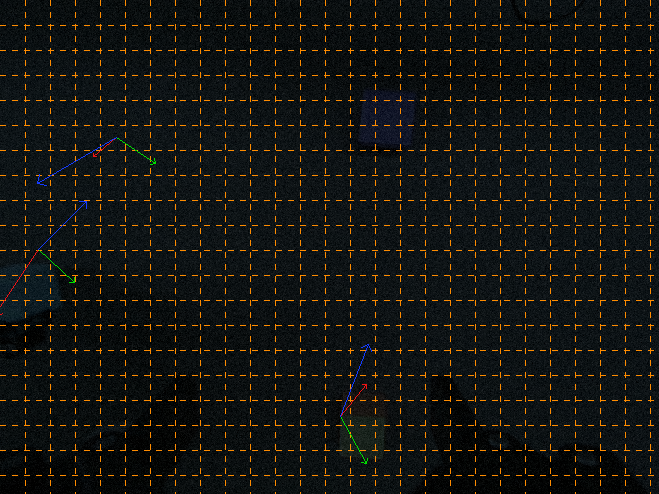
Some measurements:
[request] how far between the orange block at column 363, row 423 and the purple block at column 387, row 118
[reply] 392 millimeters
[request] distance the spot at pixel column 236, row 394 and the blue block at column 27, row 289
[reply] 310 millimeters
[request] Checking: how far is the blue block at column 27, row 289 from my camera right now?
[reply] 498 millimeters
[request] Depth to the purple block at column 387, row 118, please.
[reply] 464 millimeters
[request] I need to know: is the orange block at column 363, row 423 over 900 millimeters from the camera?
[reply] no
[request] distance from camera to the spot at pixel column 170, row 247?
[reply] 574 millimeters
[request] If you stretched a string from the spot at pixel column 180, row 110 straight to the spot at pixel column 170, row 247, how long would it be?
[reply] 192 millimeters
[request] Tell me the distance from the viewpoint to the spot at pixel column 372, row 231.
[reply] 546 millimeters
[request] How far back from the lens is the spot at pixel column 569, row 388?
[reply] 560 millimeters
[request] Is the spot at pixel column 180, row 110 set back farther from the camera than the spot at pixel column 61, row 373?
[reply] no
